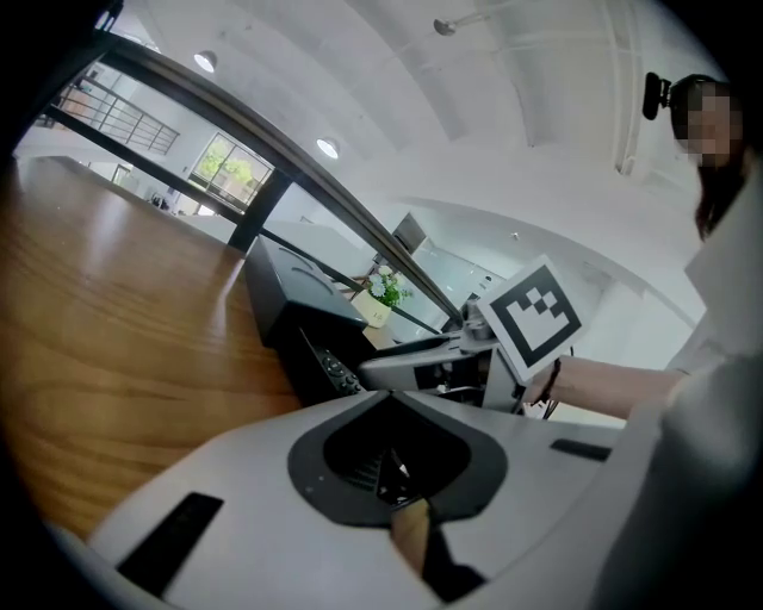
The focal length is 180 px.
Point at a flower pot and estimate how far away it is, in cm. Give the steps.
Pixel: (372, 310)
Edges: (354, 298), (385, 320)
Apparent size = √((385 - 354)² + (320 - 298)²) = 38 px
Actual size ≈ 11.7 cm
Depth = focal length · actual size / apparent size = 180 · 11.7 / 38 = 55.4 cm
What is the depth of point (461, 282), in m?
3.515
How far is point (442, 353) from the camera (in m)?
0.132
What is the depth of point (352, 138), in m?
3.369
